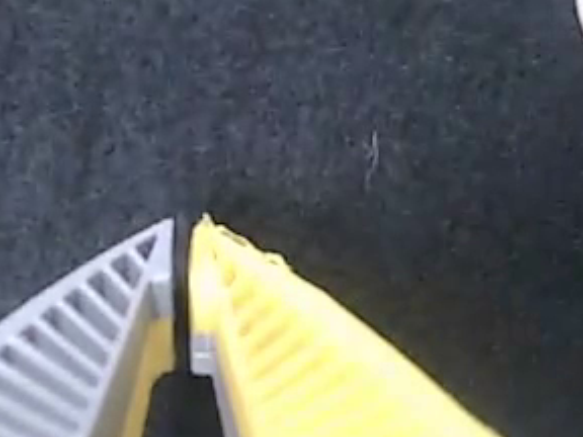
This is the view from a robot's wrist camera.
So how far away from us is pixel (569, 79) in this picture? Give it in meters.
0.142 meters.

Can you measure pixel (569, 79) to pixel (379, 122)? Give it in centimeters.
3.0 centimeters.

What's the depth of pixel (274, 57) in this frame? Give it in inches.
5.4 inches.

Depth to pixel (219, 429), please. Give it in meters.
0.137 meters.

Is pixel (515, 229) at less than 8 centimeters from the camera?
No.

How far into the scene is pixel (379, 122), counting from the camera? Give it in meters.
0.139 meters.

